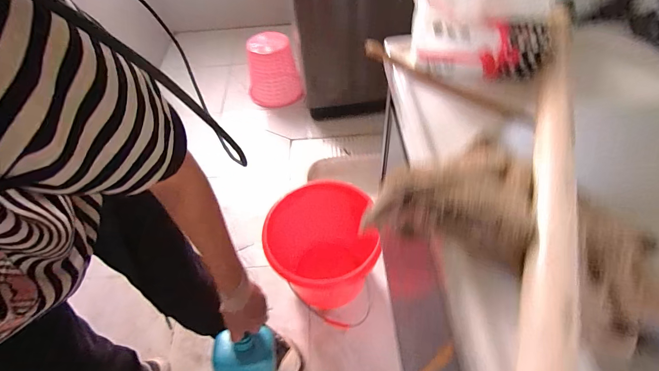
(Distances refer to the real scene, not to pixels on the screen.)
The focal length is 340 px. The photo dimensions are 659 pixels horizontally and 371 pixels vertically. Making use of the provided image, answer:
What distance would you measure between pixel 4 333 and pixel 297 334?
0.830m

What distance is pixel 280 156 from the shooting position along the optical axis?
1.515 m

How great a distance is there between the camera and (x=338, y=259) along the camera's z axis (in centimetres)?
111.2

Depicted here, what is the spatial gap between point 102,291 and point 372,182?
101.9cm

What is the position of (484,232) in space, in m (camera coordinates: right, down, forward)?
(0.099, 0.030, 0.215)

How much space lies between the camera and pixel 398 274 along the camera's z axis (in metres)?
0.898

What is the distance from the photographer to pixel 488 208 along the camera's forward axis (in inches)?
8.36

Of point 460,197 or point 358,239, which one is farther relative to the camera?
point 358,239

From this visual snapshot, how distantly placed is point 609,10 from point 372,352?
0.877 m

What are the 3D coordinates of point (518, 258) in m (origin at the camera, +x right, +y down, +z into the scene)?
(0.118, 0.045, 0.210)

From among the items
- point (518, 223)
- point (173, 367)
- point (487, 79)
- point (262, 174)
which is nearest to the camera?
point (518, 223)

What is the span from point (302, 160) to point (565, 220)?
4.274 ft

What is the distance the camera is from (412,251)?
0.881 m

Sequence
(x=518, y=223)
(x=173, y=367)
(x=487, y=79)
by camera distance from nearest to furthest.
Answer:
(x=518, y=223), (x=487, y=79), (x=173, y=367)

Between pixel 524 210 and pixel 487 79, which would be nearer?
pixel 524 210

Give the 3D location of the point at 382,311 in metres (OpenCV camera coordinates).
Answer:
(0.152, 0.361, 0.965)

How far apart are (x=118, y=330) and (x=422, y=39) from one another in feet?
3.500

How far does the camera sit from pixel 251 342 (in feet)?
1.808

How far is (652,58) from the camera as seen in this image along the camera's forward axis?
0.359 m

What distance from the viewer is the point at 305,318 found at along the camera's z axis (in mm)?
990

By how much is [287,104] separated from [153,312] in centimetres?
104.2

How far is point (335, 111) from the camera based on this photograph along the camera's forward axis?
1545 mm

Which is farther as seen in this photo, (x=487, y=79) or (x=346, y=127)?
(x=346, y=127)
